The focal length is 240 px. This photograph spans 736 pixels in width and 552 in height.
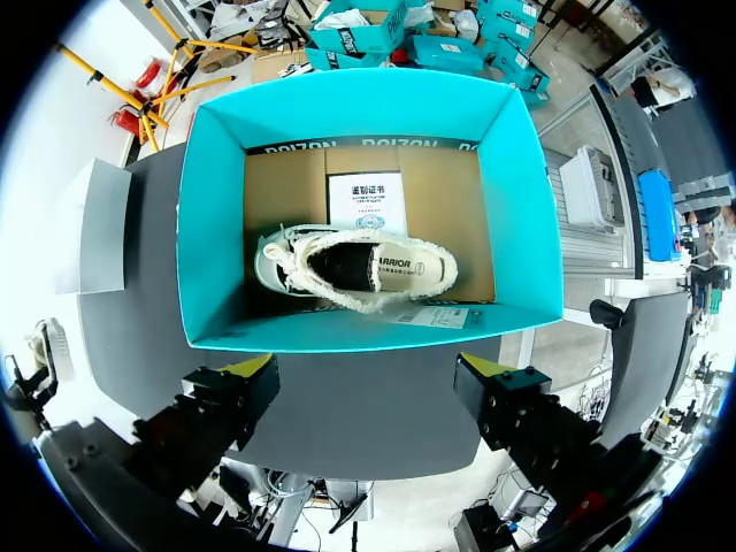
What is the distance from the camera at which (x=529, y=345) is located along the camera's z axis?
1.11m

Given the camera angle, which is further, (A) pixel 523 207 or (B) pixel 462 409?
(B) pixel 462 409

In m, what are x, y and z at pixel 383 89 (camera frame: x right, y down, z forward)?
(0.017, -0.216, 0.223)

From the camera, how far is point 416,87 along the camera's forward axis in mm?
220

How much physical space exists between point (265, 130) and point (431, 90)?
0.23 meters

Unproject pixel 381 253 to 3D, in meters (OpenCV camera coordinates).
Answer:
(0.015, -0.025, 0.295)

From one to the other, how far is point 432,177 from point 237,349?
0.34 metres

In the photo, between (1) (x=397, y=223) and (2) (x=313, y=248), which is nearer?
(2) (x=313, y=248)

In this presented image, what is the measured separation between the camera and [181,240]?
0.633 feet

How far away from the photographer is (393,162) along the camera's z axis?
0.34 metres

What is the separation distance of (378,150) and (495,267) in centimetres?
25.4

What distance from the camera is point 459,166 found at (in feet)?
1.11

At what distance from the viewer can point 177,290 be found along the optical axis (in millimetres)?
346

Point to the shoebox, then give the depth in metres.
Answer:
(213,229), 0.255 metres

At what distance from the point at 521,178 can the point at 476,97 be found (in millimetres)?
120

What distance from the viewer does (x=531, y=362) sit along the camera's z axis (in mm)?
1110

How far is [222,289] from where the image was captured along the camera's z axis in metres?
0.27

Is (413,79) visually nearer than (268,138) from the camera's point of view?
Yes
